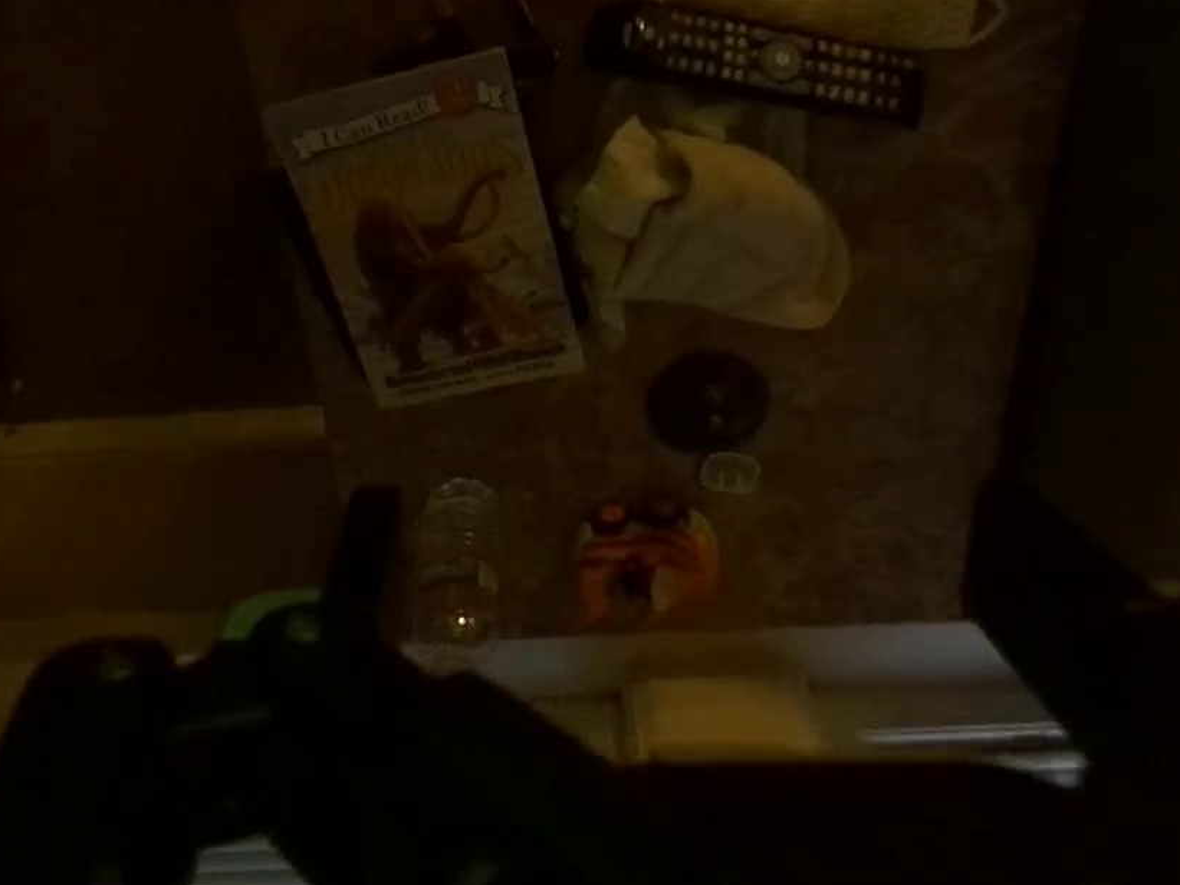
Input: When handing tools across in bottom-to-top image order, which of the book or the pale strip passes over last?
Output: The pale strip.
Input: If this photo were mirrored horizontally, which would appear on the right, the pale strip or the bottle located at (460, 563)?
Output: The bottle.
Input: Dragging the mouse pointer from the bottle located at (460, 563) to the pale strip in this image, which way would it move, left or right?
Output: Right.
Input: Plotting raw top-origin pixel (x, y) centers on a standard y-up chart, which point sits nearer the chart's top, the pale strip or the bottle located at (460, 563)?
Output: The bottle.
